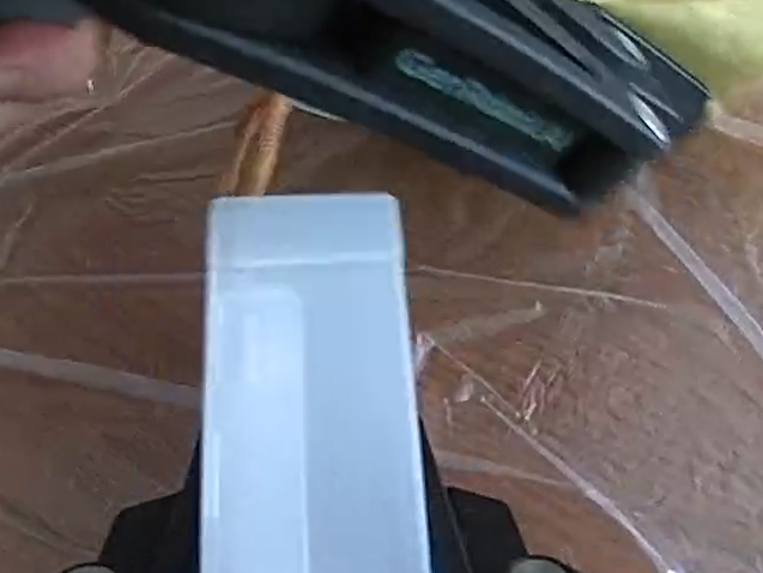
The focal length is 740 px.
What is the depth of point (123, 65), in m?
0.22
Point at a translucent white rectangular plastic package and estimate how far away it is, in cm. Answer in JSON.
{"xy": [309, 482], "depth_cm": 8.4}
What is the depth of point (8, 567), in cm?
14.2
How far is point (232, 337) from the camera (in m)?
0.10
